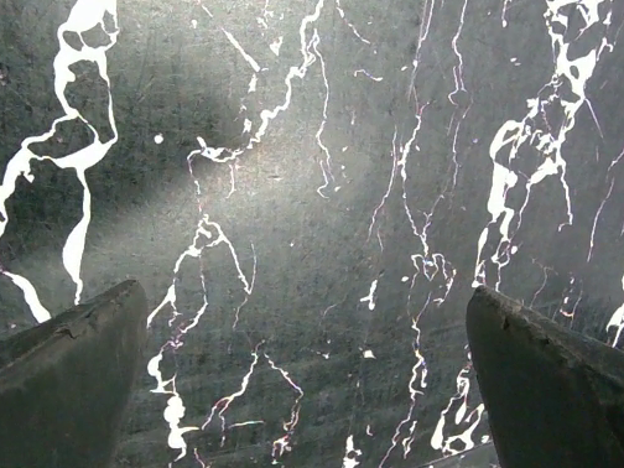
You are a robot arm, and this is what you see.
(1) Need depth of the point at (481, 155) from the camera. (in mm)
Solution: It's 251 mm away.
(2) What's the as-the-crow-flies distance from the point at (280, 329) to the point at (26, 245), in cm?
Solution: The distance is about 10.9 cm.
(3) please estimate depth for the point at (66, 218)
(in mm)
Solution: Roughly 177 mm from the viewpoint.
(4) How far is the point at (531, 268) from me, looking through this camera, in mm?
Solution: Maybe 304 mm.
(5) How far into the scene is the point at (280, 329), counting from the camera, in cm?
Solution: I'd say 23.7 cm.
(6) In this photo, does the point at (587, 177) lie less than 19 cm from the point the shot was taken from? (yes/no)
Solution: No.
